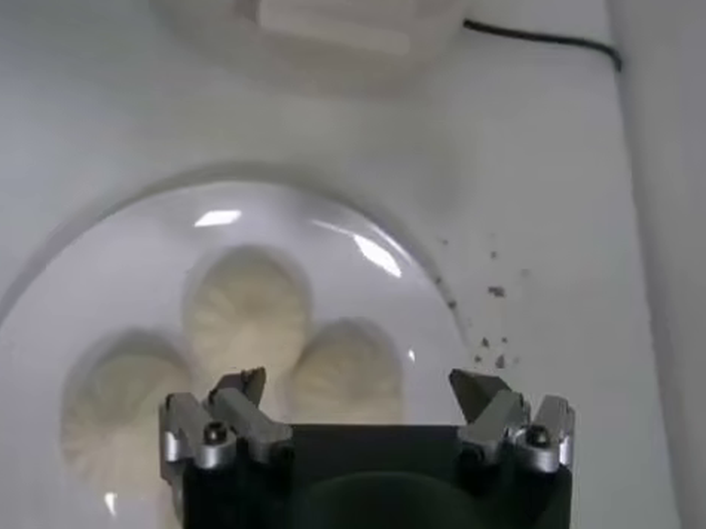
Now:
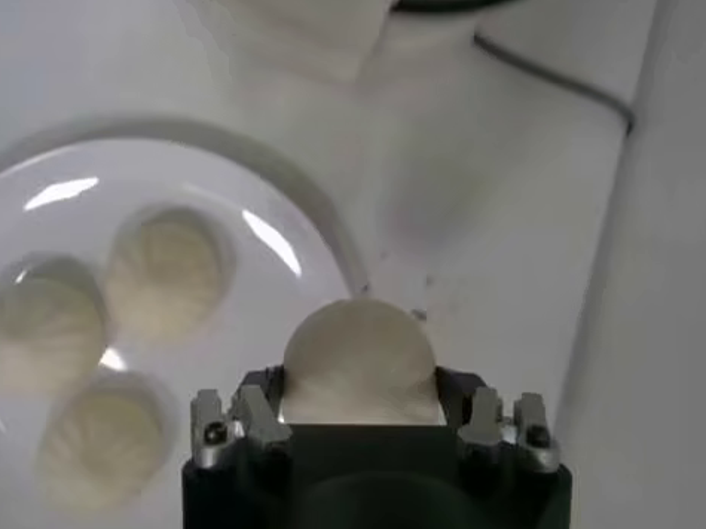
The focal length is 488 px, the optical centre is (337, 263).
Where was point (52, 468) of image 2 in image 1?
out of view
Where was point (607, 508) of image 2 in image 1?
out of view
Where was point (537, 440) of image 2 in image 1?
on the gripper
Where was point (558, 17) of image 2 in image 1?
out of view
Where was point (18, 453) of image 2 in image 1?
out of view
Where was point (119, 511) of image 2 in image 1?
out of view
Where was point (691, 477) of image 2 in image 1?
out of view
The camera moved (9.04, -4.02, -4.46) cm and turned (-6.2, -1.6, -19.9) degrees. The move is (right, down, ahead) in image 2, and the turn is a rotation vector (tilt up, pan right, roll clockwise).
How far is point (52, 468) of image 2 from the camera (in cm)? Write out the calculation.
Match in image 1: out of view, so can't triangulate
Depth ~ 36.0 cm
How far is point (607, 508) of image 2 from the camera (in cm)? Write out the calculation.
Match in image 1: out of view, so can't triangulate
Depth ~ 35.7 cm
